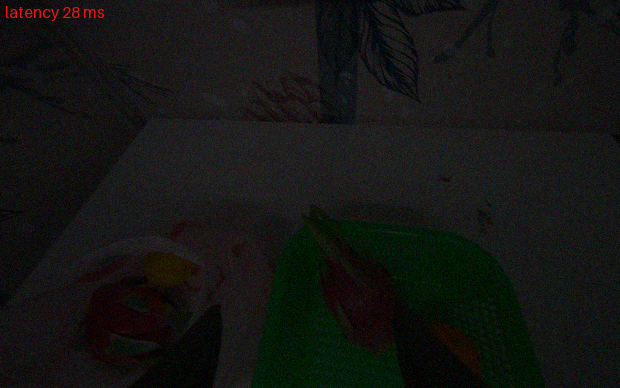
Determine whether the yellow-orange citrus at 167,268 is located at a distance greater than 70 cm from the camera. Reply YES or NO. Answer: NO.
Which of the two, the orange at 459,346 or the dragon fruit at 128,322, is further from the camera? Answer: dragon fruit
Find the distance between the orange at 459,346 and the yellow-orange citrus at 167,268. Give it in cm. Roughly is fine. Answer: 39
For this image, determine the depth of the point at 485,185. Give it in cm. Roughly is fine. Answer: 42
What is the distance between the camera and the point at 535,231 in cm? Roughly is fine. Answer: 36
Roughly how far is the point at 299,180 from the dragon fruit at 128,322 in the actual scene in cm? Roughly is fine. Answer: 34
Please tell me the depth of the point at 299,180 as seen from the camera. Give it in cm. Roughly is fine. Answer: 47
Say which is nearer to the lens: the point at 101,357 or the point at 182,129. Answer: point at 101,357
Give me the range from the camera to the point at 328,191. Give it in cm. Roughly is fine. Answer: 45
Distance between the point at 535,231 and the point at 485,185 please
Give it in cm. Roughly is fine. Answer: 10
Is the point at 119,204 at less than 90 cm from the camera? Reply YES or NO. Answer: YES.
